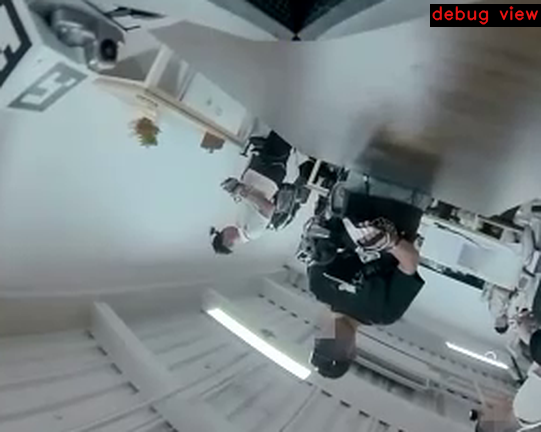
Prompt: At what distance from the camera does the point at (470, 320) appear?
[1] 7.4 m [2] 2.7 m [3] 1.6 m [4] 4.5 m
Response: [4]

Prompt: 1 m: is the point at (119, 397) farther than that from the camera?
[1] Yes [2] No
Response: [1]

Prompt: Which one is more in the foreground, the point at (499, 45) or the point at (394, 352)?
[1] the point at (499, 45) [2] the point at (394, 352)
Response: [1]

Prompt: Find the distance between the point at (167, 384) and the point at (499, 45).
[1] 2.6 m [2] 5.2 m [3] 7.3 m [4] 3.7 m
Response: [1]

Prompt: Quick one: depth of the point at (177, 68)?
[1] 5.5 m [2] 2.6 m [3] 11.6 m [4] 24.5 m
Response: [2]

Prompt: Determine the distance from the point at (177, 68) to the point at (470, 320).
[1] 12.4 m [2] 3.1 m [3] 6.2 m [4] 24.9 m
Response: [3]

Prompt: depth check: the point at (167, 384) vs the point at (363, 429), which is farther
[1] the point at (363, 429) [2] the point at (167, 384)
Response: [1]

